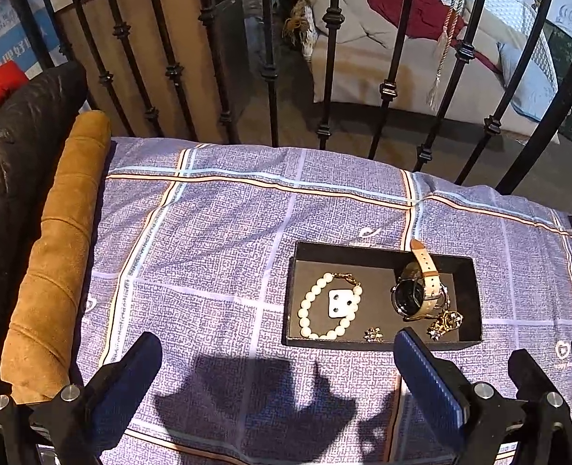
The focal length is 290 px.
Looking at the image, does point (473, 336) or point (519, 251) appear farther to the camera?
point (519, 251)

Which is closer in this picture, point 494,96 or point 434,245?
point 434,245

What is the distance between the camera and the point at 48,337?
19.6 cm

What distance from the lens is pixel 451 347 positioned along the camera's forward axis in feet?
0.797

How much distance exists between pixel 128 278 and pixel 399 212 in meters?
0.332

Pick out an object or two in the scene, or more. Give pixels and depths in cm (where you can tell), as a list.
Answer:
- shallow black tray [381,255]: 28.2 cm
- small white earring card [341,304]: 28.2 cm
- small brooch [373,333]: 26.6 cm
- tan-strapped watch [418,282]
- black iron railing [326,72]
- white pearl bracelet [310,304]

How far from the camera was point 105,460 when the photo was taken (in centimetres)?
18.0

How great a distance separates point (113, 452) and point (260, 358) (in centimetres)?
19.1

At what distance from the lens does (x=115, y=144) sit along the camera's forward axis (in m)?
0.425

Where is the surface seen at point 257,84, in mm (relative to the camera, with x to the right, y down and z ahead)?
(-138, -754, 1338)

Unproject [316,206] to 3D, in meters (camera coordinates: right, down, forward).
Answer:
(0.036, -0.031, 0.347)

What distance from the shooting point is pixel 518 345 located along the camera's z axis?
25.0 cm

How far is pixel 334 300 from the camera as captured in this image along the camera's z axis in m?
0.286

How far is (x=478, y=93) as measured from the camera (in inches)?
31.34

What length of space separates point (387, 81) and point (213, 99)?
382 millimetres

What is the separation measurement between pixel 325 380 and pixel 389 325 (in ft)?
0.288

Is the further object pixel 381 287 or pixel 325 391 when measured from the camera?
pixel 381 287

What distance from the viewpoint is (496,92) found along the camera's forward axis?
81.1 cm
